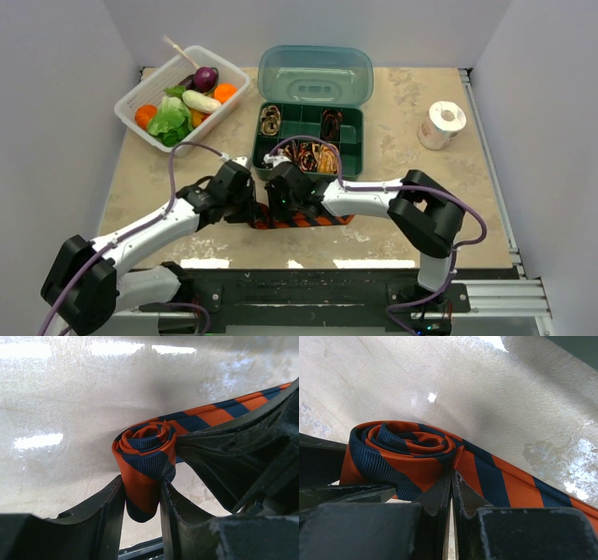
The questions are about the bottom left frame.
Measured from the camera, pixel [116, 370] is 16 cm away.
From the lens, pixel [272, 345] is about 20 cm away.
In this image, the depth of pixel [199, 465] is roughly 16 cm.
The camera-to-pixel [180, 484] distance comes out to 22 cm.
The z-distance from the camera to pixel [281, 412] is 7 cm.
